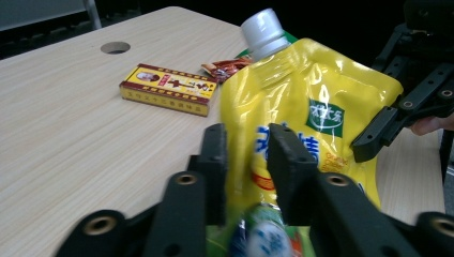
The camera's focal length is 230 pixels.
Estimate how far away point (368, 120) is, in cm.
16.3
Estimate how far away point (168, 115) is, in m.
0.304
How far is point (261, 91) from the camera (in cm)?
13.7
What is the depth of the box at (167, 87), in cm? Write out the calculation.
True size ≈ 12.0 cm
Opposite edges: (125, 79), (211, 97)
Size in pixels = sqrt((211 - 125)^2 + (97 - 79)^2) = 88 px
Distance from the camera = focal length * true size / size in pixels = 230 * 12.0 / 88 = 31.4 cm
